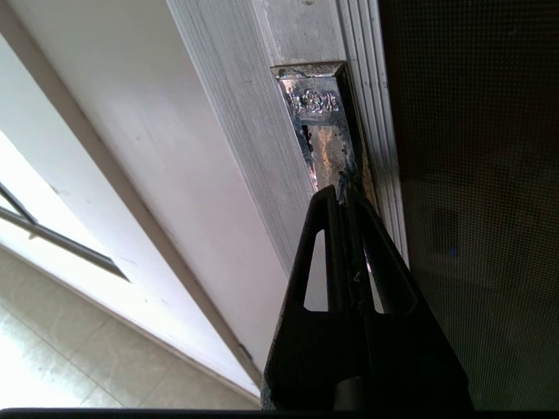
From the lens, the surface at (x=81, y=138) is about 0.76 m away.
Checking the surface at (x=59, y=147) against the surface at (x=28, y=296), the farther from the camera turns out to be the surface at (x=28, y=296).
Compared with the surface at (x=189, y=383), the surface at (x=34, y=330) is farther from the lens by 0.61 m.
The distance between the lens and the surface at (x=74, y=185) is 0.96 m.
